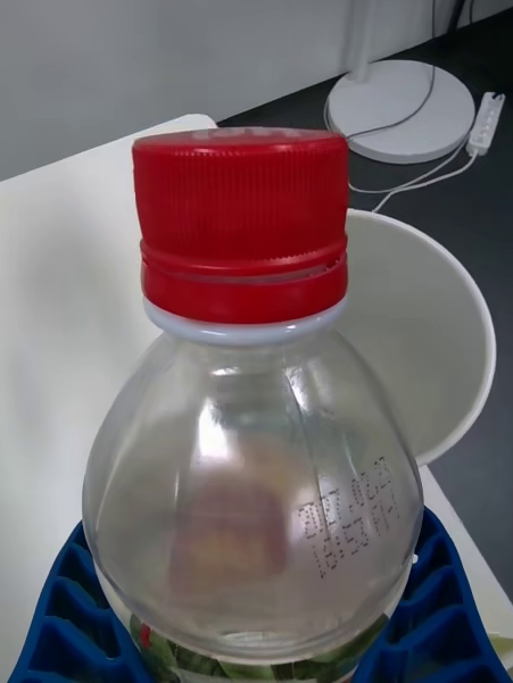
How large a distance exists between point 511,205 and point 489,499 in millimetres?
1026

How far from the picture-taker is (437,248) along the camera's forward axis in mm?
334

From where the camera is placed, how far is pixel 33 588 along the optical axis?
0.456 metres

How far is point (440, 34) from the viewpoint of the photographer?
2032 mm

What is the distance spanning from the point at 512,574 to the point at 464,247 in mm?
966

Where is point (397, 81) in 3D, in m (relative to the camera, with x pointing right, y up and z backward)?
(0.590, 1.091, -1.848)

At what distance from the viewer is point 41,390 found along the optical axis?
0.557 m

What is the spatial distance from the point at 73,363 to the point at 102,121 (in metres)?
1.389

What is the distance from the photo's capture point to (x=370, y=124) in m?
1.731

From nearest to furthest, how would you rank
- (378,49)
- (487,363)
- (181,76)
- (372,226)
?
(487,363) → (372,226) → (181,76) → (378,49)

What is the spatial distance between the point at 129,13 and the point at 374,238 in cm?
146.2

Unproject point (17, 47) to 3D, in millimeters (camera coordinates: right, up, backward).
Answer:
(-708, 874, -1311)

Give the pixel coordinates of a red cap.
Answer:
(240, 226)

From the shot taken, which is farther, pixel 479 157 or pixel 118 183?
pixel 479 157

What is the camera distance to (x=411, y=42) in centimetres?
199.6

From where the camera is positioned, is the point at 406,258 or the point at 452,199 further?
the point at 452,199

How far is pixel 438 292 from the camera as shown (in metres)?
0.352

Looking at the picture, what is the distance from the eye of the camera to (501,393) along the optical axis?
1.207 meters
